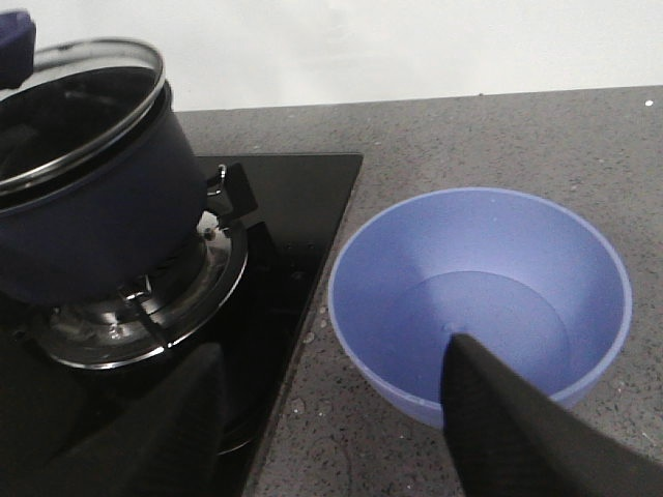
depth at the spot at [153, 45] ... 58 cm
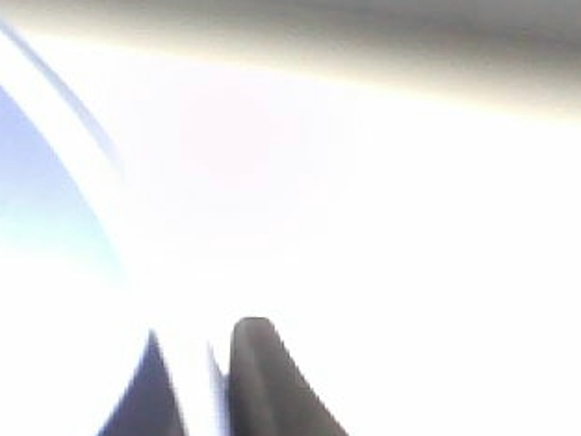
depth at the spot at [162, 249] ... 10 cm
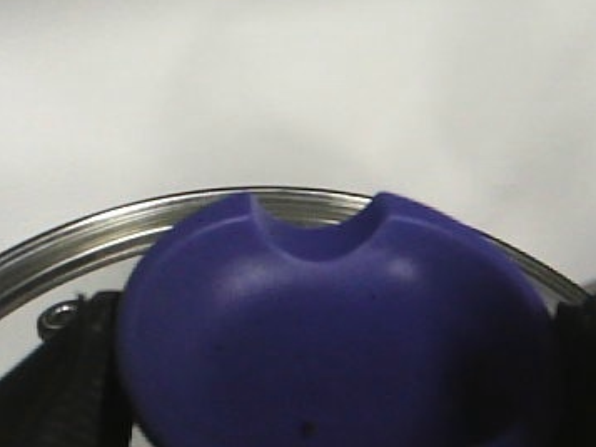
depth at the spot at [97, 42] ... 31 cm
